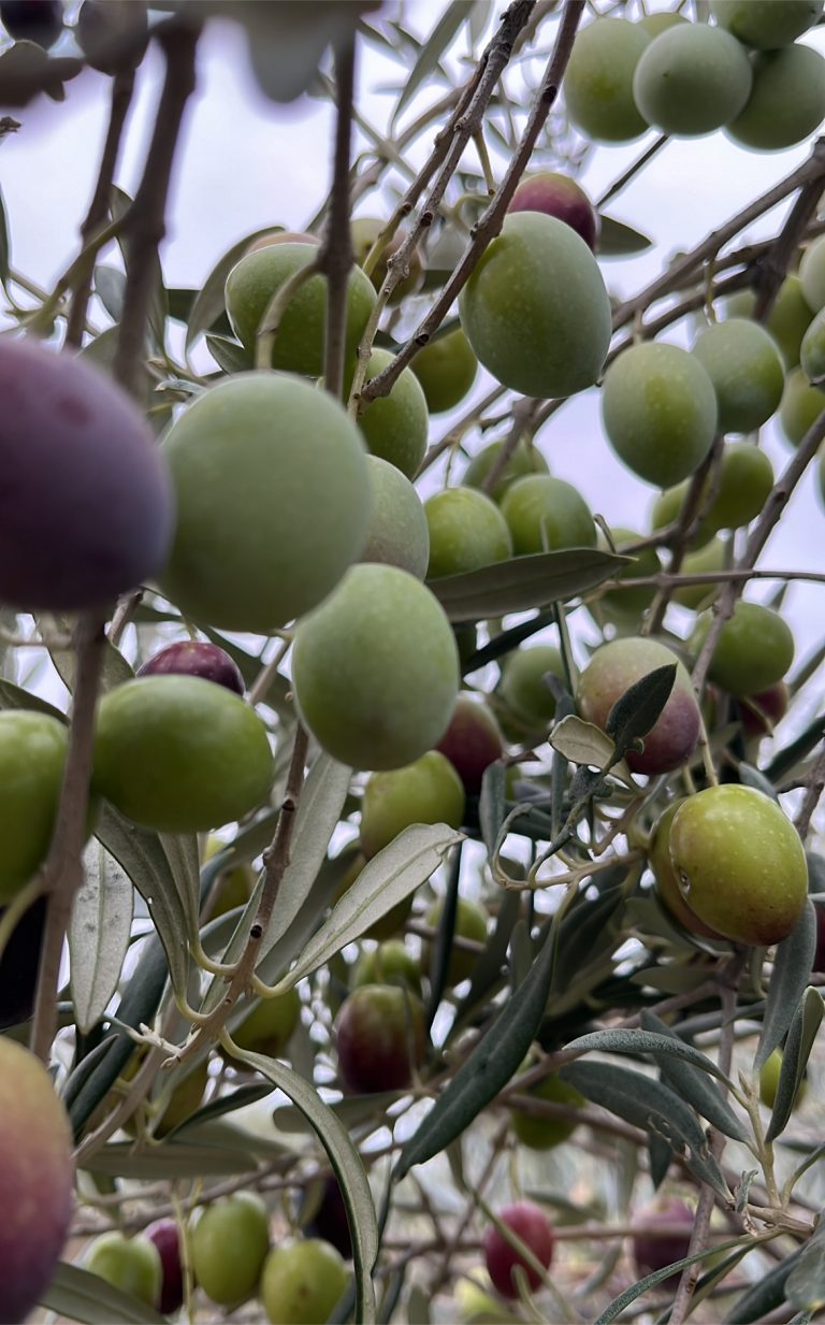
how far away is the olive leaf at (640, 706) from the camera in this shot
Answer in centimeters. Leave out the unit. 28.9
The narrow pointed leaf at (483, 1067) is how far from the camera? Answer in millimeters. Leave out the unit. 306
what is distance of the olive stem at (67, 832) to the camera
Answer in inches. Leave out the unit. 7.8
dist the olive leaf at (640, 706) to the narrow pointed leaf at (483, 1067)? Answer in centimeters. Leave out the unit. 6.7
